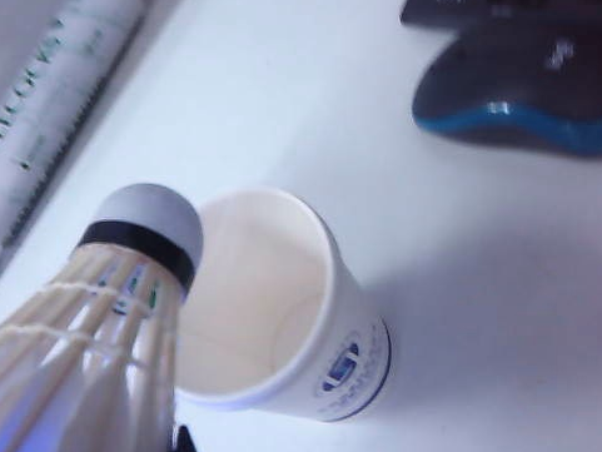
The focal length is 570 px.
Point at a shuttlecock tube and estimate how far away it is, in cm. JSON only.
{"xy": [16, 153], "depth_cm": 50.8}
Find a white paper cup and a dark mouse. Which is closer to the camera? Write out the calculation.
White paper cup: at (285, 307), depth ≈ 24.7 cm
Dark mouse: at (517, 92), depth ≈ 22.5 cm
Compare the depths: 22.5 < 24.7
Answer: dark mouse
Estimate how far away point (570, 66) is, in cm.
21.5
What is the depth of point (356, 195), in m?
0.290
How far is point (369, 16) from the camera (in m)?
0.345
